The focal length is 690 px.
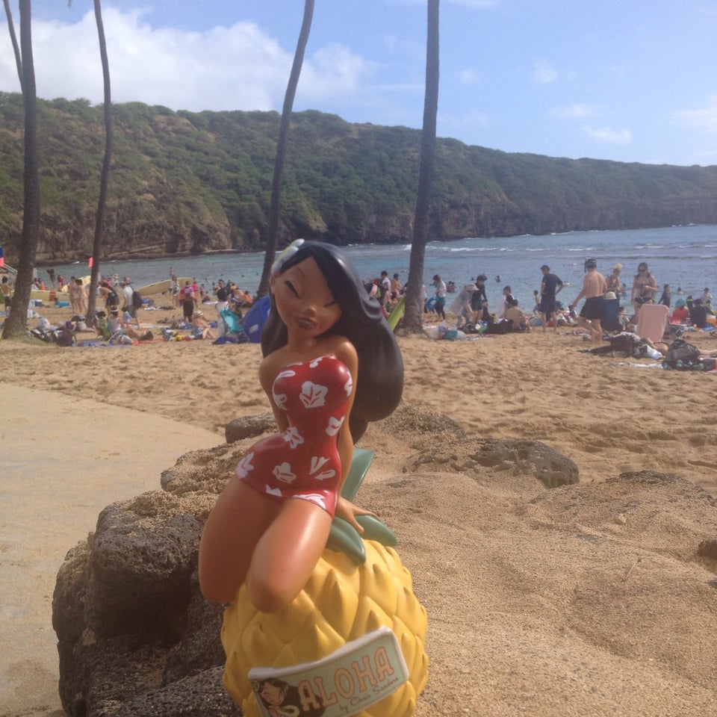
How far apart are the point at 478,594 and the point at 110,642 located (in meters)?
1.59

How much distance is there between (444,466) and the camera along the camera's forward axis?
533 centimetres

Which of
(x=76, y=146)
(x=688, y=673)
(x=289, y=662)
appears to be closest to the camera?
(x=289, y=662)

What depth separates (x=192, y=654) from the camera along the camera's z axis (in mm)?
2580

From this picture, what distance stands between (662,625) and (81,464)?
4.85 metres

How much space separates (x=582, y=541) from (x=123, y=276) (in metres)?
43.7

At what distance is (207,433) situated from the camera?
7.20 m

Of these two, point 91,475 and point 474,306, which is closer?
point 91,475

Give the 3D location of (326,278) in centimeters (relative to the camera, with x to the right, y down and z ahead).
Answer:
(-10, -24, 209)

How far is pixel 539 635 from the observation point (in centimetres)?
282

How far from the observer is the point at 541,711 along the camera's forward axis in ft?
7.36

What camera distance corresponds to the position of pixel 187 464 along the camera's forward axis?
505 centimetres

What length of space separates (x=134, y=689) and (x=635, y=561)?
2.44m

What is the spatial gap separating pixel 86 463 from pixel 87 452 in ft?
1.07

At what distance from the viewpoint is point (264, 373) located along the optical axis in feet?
7.04

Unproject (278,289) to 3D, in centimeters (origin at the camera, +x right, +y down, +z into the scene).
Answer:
(-24, -21, 212)

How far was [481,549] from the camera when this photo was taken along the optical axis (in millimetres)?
3682

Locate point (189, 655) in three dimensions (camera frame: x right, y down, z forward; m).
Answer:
(-0.63, 1.11, 2.59)

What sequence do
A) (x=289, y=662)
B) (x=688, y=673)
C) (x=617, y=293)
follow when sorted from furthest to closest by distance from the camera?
(x=617, y=293) → (x=688, y=673) → (x=289, y=662)

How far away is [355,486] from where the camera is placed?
2193 mm

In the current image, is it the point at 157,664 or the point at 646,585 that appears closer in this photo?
the point at 157,664

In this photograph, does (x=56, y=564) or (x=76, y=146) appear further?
(x=76, y=146)

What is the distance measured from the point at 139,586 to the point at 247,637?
1.07 meters
